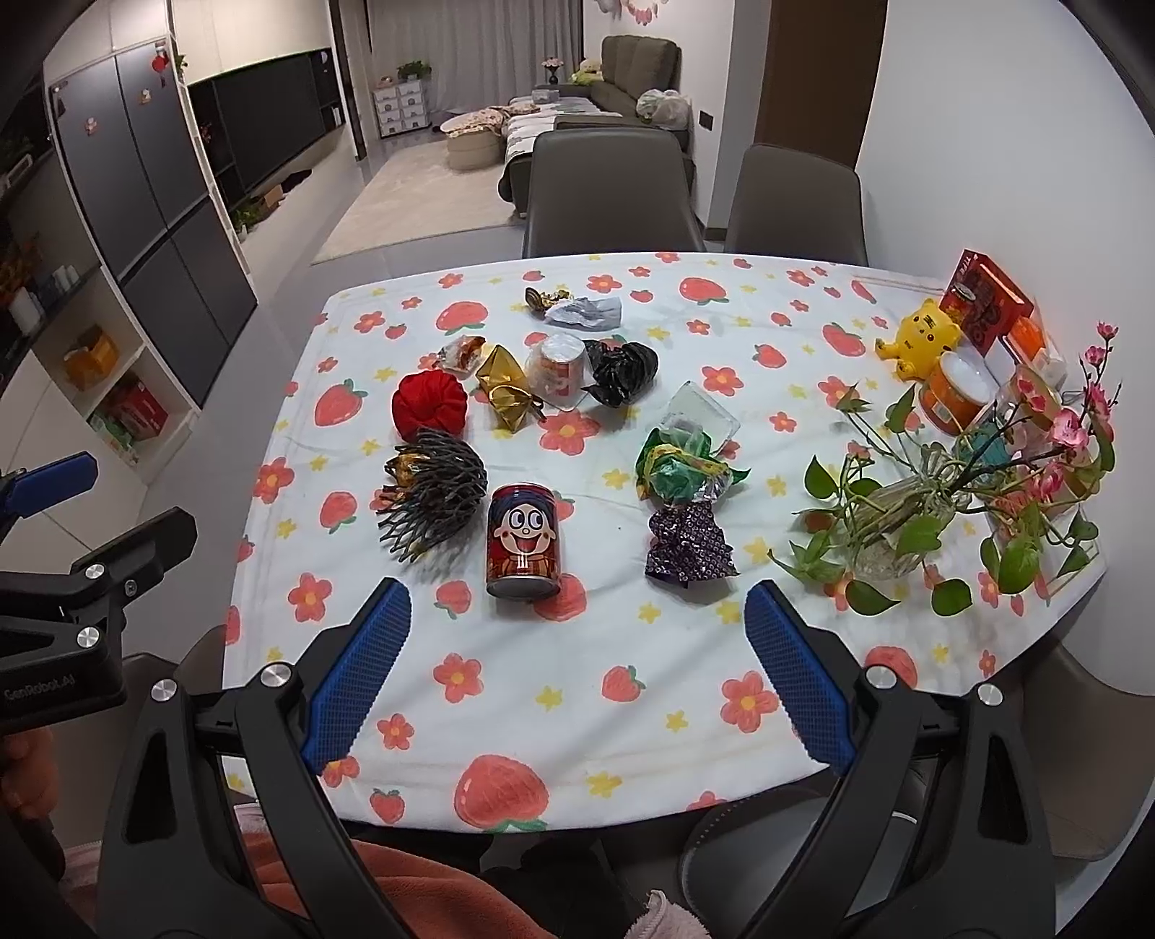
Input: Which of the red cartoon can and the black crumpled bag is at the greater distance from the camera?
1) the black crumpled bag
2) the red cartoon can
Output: 1
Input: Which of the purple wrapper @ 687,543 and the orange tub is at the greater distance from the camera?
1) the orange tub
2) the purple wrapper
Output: 1
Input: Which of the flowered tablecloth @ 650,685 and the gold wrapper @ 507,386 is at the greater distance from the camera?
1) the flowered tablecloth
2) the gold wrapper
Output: 2
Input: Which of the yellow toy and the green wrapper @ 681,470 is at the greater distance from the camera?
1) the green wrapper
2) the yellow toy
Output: 2
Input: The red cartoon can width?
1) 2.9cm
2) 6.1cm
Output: 2
